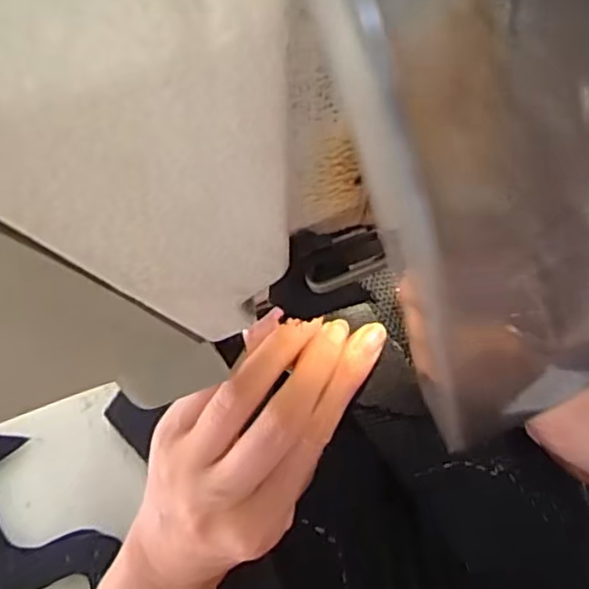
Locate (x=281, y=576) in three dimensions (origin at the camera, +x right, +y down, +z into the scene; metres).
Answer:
(-0.002, 0.143, 0.352)

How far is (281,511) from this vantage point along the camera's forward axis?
0.790 ft

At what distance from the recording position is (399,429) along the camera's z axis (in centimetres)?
35.4

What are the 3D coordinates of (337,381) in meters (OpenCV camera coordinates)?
(0.019, 0.032, 0.245)

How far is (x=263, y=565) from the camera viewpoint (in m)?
0.355

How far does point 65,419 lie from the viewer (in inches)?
19.47

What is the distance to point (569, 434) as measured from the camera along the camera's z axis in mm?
247

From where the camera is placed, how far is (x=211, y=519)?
0.238 m

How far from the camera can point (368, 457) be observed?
353mm

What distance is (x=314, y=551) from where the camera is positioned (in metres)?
0.351

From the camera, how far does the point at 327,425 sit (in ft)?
0.801

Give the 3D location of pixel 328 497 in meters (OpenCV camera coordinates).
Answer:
(0.023, 0.107, 0.356)
